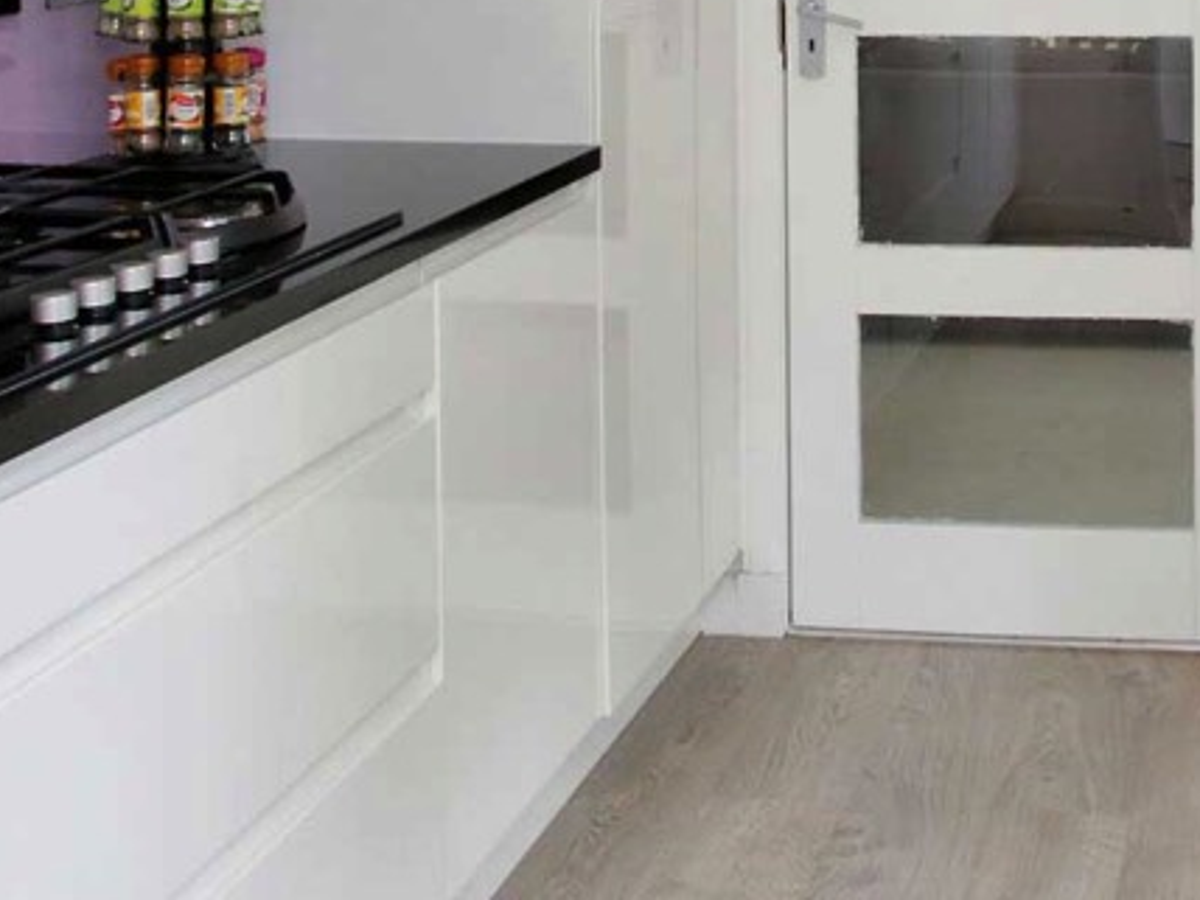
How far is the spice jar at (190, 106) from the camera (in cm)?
360.2
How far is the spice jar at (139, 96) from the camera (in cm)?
357.2
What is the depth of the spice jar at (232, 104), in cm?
363.3
